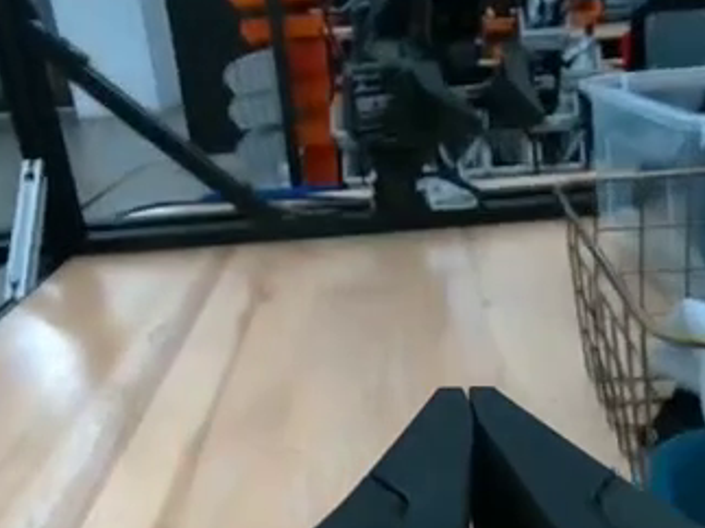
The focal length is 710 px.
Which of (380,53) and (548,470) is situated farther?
(380,53)

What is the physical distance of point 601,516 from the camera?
0.06 meters

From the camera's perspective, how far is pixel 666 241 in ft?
1.72

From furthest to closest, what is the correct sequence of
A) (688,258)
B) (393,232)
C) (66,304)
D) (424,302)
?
(393,232) > (66,304) > (424,302) > (688,258)

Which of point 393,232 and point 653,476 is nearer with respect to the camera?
point 653,476

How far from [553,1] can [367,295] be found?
6.396 ft

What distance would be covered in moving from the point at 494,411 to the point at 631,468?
29.5 centimetres

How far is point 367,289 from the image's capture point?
1.959 ft

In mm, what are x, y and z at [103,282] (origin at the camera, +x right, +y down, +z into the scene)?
(-236, 18, 688)

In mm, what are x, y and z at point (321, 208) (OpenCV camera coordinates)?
(-31, -59, 761)

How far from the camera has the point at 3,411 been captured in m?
0.48

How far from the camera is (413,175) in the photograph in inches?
28.97

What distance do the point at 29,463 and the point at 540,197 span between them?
1.733ft

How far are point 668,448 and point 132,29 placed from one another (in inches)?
216.75

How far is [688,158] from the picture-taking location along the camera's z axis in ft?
1.52

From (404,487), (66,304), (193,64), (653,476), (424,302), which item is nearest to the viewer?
(404,487)

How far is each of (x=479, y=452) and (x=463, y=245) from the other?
597mm

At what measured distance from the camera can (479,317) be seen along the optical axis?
1.719ft

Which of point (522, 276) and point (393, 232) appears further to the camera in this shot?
point (393, 232)

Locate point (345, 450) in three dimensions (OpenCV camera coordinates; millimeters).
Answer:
(-3, 105, 392)

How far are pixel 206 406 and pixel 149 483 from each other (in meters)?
0.07

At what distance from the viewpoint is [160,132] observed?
73.7 centimetres

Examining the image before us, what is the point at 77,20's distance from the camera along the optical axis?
5.16m
